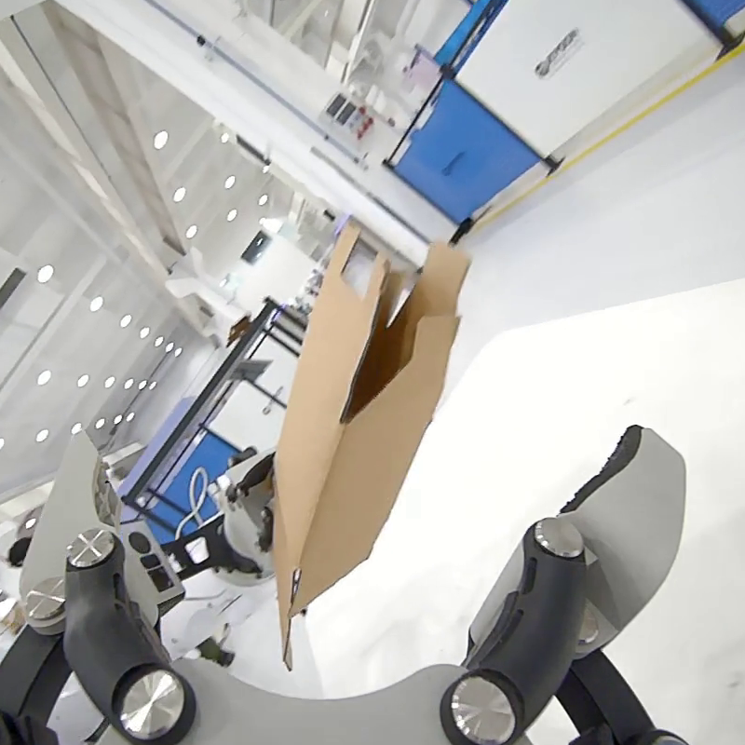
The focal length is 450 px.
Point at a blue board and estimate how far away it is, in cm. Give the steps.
Location: (462, 156)
Endpoints: (421, 125), (500, 190)
Apparent span = sqrt((500 - 421)^2 + (190 - 125)^2) = 102 px
Physical span: about 80.2 cm
Depth = focal length * physical span / apparent span = 450 * 80.2 / 102 = 353.8 cm
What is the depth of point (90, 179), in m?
4.010
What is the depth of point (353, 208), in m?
4.020
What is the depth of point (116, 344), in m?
6.019
